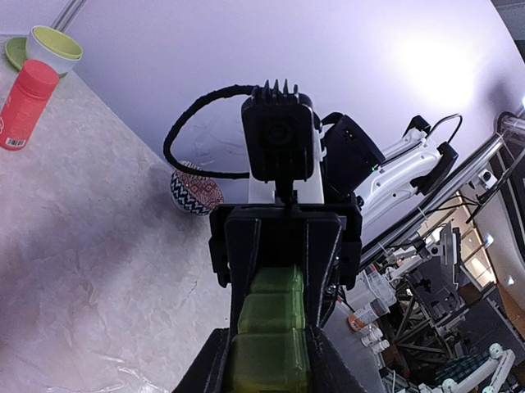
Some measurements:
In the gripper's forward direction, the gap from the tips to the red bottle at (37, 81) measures 0.202 m.
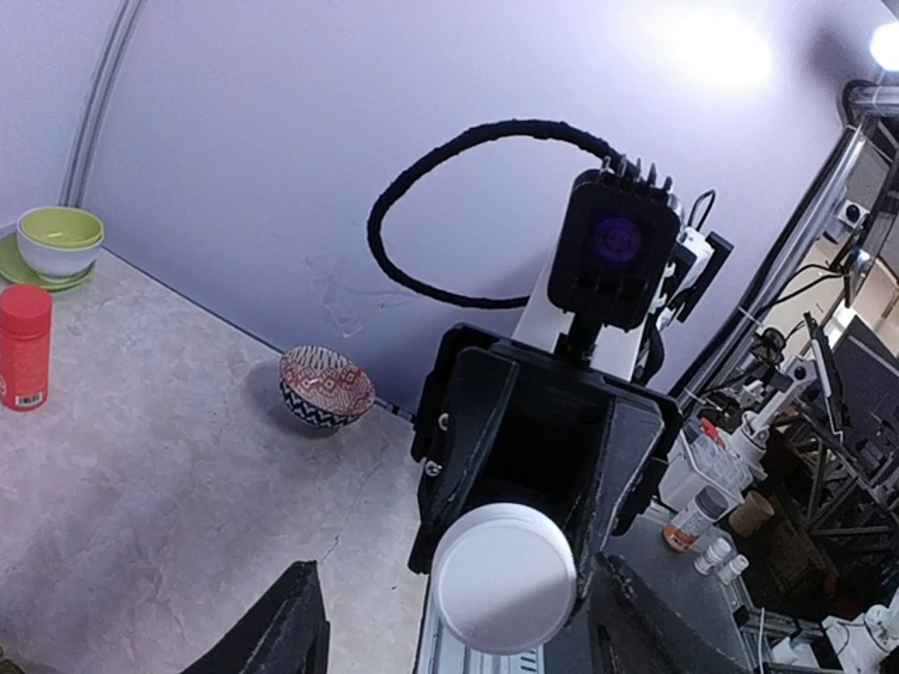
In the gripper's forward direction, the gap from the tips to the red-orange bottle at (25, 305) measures 0.223 m.
